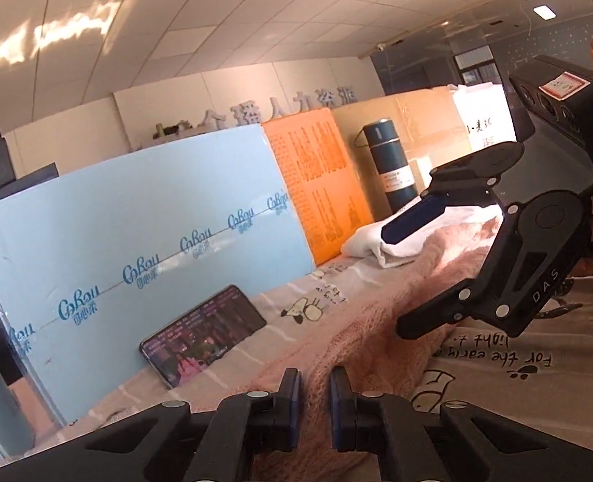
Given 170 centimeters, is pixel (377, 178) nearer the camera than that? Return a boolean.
True
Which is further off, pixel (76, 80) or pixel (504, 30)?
pixel (504, 30)
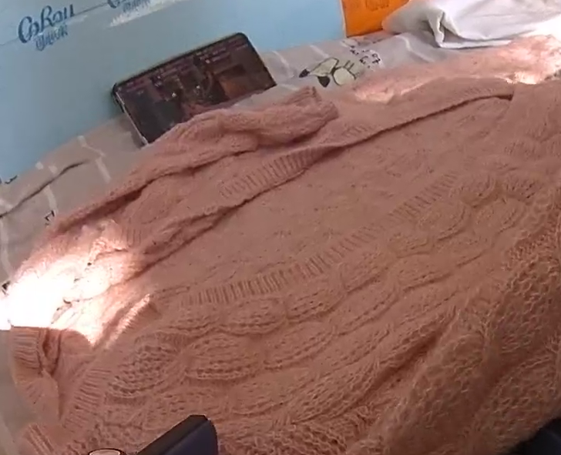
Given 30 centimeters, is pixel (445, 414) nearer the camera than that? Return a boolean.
True
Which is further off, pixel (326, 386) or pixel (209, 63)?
pixel (209, 63)
